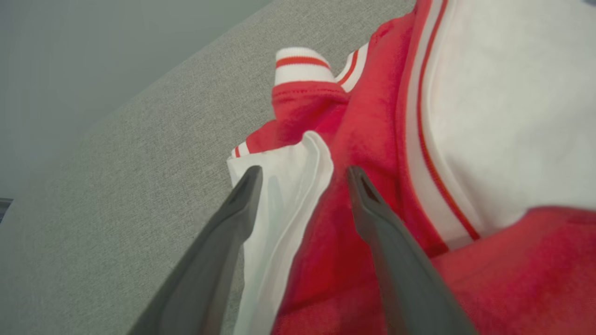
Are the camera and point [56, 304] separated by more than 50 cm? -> nope
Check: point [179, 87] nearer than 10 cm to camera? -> nope
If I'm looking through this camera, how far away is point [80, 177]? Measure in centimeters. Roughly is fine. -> Around 23 cm.
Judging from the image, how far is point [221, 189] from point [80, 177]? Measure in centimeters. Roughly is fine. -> Around 18 cm, point to point.
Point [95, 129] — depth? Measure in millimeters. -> 256 mm, roughly.
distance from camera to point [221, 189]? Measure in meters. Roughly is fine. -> 0.18 m.
